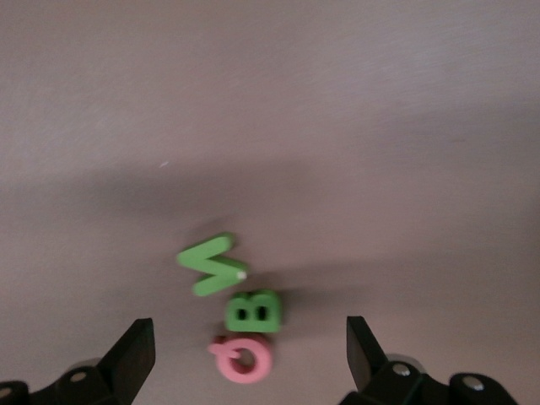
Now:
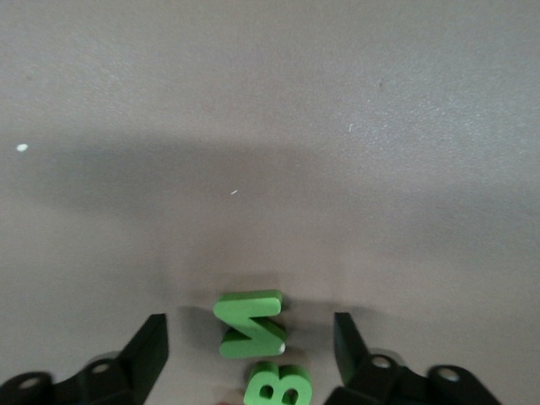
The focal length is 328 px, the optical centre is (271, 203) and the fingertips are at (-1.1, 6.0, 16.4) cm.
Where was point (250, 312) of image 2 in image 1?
[206, 254]
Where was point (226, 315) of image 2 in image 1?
[187, 261]
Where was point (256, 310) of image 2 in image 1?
[210, 251]
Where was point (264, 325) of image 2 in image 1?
[222, 261]
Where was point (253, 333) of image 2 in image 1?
[215, 270]
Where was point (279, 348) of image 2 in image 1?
[238, 275]
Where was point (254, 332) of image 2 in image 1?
[216, 269]
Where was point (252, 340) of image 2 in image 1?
[217, 276]
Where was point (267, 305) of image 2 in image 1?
[218, 244]
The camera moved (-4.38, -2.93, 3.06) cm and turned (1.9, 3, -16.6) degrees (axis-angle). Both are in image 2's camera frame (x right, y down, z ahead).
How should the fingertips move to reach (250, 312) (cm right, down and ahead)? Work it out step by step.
Same point in image 1: (206, 254)
Lens distortion: small
Corrected for the turn = (206, 254) rotated by (-1.9, -3, 16.6) degrees = (174, 242)
Disparity in x = 174 - 250 = -76 px
Pixels from centre = 174 - 271 = -97 px
Depth = (focal length × move right - pixels from centre × move ahead) / disparity = (328 × (-4.38) - (-97) × 3.06) / (-76) = (-1436.64 - (-296.82)) / (-76) = -1139.82 / (-76) = 15.0 cm
Right of the camera = (x - centre x) × depth / focal length = (250 - 271) × 15.0 / 328 = -1.0 cm
Down from the camera = (y - centre y) × depth / focal length = (312 - 203) × 15.0 / 328 = 5.0 cm
Offset = (right, down, depth) - fingertips = (-1.0, 5.0, 15.0) - (-1.1, 6.0, 16.4) = (0.1, -1.0, -1.4) cm
Is that point where the fingertips would close? maybe
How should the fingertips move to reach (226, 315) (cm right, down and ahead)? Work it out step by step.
Same point in image 1: (187, 261)
Lens distortion: small
Corrected for the turn = (187, 261) rotated by (-1.9, -3, 16.6) degrees = (153, 244)
Disparity in x = 153 - 226 = -73 px
Pixels from centre = 153 - 271 = -118 px
Depth = (focal length × move right - pixels from centre × move ahead) / disparity = (328 × (-4.38) - (-118) × 3.06) / (-73) = (-1436.64 - (-361.08)) / (-73) = -1075.56 / (-73) = 14.7 cm
Right of the camera = (x - centre x) × depth / focal length = (226 - 271) × 14.7 / 328 = -2.0 cm
Down from the camera = (y - centre y) × depth / focal length = (315 - 203) × 14.7 / 328 = 5.0 cm
Offset = (right, down, depth) - fingertips = (-2.0, 5.0, 14.7) - (-1.1, 6.0, 16.4) = (-0.9, -1.0, -1.7) cm
Is that point where the fingertips would close? maybe
